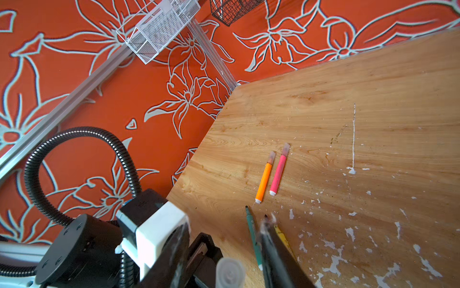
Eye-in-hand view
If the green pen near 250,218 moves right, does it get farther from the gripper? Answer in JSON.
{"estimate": true}
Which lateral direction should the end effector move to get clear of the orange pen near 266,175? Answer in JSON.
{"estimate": "left"}
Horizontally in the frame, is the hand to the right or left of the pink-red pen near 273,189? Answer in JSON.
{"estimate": "left"}
